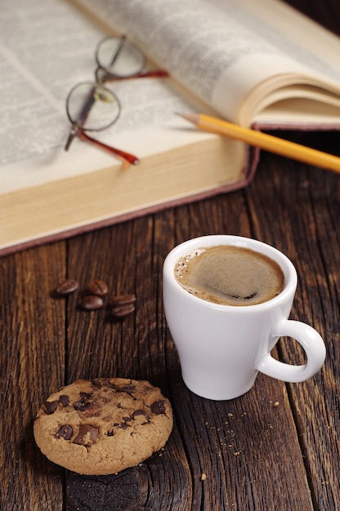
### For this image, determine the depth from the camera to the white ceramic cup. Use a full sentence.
The white ceramic cup appears at a camera distance of 49.9cm.

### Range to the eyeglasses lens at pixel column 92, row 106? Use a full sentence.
From the viewpoint of this photo, the eyeglasses lens at pixel column 92, row 106 is 71.4cm away.

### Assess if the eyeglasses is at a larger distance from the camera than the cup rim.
yes

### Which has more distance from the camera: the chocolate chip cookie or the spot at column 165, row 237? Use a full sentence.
Between the chocolate chip cookie and the spot at column 165, row 237, the one that lies farther from the camera is the spot at column 165, row 237.

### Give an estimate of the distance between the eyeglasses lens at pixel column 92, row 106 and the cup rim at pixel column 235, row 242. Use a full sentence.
The direct distance between the eyeglasses lens at pixel column 92, row 106 and the cup rim at pixel column 235, row 242 works out to 21.7cm.

